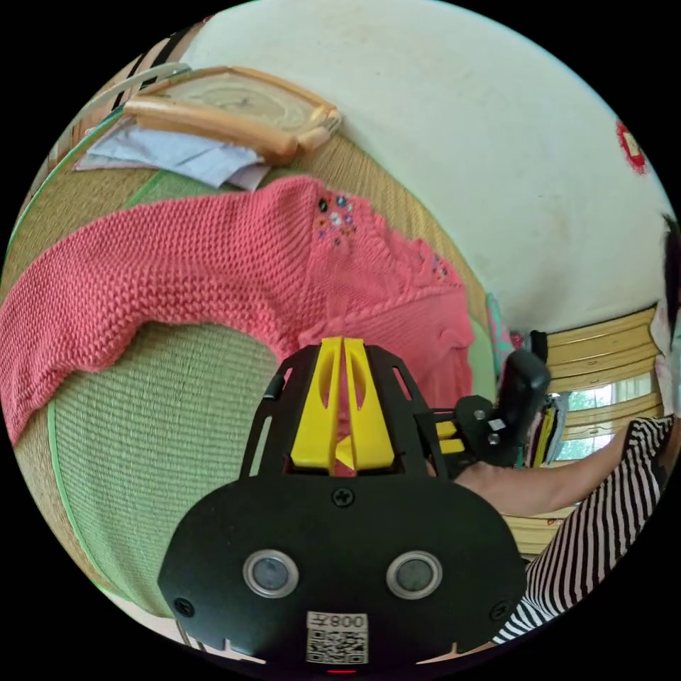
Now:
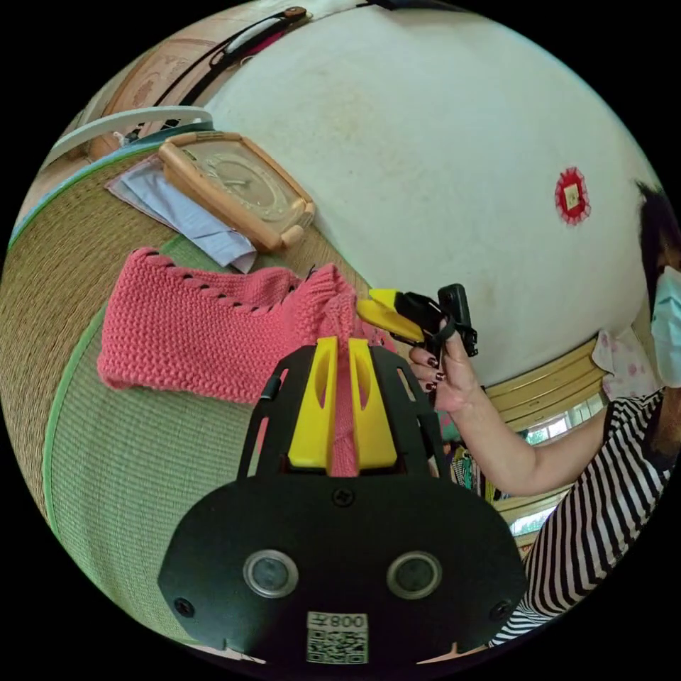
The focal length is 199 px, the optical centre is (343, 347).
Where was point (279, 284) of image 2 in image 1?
[303, 196]
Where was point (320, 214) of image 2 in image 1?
[350, 122]
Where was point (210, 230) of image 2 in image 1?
[195, 151]
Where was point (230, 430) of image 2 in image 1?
[245, 403]
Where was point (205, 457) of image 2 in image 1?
[214, 443]
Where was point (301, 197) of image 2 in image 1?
[320, 106]
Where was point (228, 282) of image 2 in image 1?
[226, 204]
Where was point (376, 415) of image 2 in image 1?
moved
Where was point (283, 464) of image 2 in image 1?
on the gripper
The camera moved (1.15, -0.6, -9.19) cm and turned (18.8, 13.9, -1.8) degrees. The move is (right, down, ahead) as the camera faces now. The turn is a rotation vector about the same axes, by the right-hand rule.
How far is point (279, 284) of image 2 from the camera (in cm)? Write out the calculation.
Same point in image 1: (303, 196)
Lens distortion: too large to triangulate
Depth ≈ 32.3 cm
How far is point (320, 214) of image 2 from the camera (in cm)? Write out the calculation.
Same point in image 1: (350, 122)
Lens distortion: too large to triangulate
Depth ≈ 53.5 cm
